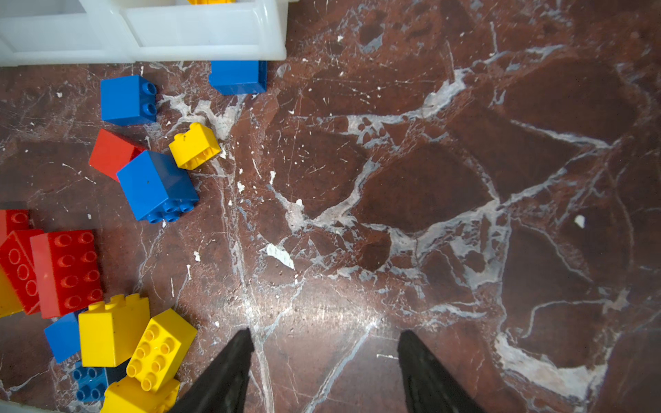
To tow the blue brick located at (157, 185) toward the nearer side edge of the picture, do you pull it left? -> yes
For a narrow frame that holds only half the photo, left or right, which half should go in so the adjacent small yellow plastic brick located at (193, 148) is excluded? -> right
